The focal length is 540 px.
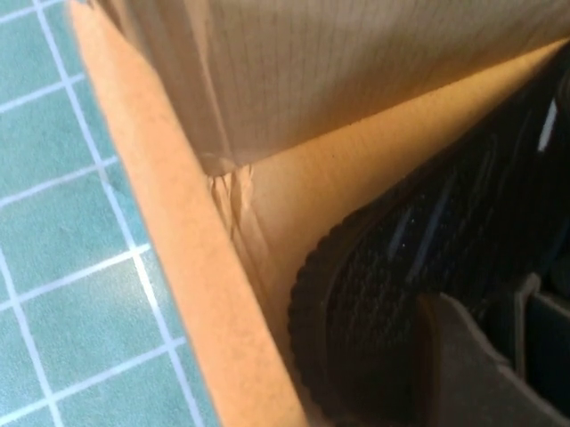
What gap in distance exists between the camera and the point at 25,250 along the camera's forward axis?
230 millimetres

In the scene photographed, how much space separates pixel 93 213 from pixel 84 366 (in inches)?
2.52

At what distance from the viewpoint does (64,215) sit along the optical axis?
23.3 centimetres

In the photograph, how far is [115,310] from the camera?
223 millimetres

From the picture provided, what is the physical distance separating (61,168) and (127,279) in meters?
0.059

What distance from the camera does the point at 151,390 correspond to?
214 mm

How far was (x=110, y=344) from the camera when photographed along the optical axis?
21.9cm

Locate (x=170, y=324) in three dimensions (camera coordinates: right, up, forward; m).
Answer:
(-0.045, -0.042, 0.220)

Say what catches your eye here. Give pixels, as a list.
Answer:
- box wall [179, 268]

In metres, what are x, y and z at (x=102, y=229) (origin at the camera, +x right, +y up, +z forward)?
(-0.076, -0.004, 0.231)

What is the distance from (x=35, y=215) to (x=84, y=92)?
0.198 feet

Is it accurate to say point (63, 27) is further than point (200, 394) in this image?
Yes

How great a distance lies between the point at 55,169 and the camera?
0.238m

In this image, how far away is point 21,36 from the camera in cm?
25.5

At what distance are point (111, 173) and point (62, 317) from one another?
0.211 ft

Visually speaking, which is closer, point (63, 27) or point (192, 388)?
point (192, 388)

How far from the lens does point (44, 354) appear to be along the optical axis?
0.220 m
